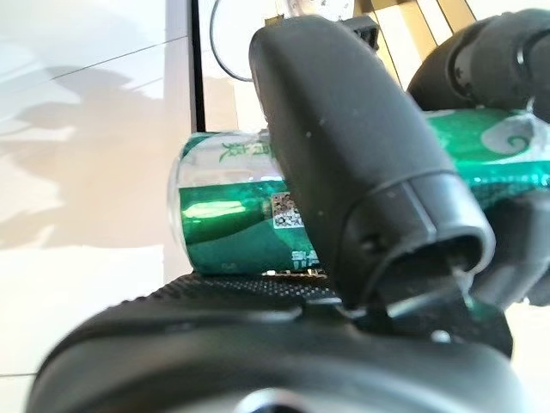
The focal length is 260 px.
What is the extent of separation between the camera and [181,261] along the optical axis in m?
0.277

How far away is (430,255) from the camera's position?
54 mm

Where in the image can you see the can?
[227, 218]

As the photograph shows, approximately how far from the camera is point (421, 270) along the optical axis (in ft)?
0.175

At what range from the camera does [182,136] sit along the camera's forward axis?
32.5 centimetres

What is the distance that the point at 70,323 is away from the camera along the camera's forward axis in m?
0.278

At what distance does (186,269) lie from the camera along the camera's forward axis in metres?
0.273
